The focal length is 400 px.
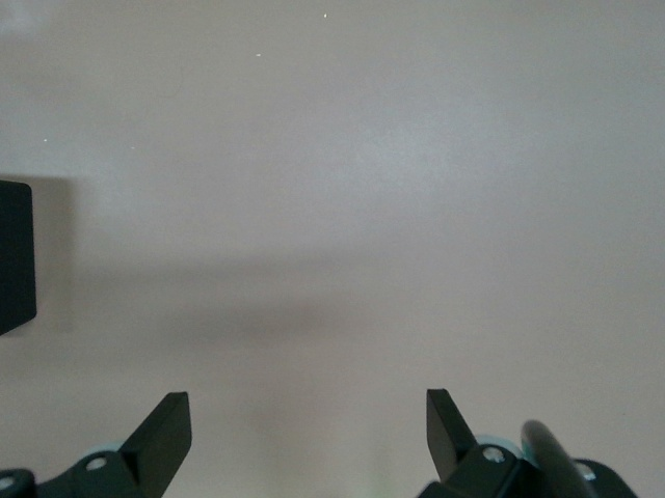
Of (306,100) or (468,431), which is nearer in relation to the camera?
(468,431)

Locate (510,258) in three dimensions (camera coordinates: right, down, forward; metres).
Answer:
(0.274, 0.013, 0.627)

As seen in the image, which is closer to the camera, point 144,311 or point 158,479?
point 158,479

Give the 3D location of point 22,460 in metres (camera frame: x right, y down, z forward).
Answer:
(-0.551, 0.370, 0.704)

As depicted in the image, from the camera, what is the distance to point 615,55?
581 millimetres

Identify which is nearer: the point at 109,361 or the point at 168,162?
the point at 168,162

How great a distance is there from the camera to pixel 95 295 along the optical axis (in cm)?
65.9

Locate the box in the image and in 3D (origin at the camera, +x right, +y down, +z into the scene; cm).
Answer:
(17, 253), at (-48.6, 0.5, 60.8)

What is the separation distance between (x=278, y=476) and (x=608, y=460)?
0.556m

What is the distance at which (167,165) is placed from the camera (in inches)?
24.66

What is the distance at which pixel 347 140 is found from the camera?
2.006 ft

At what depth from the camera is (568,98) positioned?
592mm

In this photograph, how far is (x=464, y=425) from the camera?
12.5 centimetres

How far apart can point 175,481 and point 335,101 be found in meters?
0.697

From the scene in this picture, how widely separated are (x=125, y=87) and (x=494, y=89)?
55.9 cm

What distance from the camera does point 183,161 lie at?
62.4 centimetres

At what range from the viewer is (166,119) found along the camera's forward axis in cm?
61.7

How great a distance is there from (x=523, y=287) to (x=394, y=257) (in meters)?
0.209
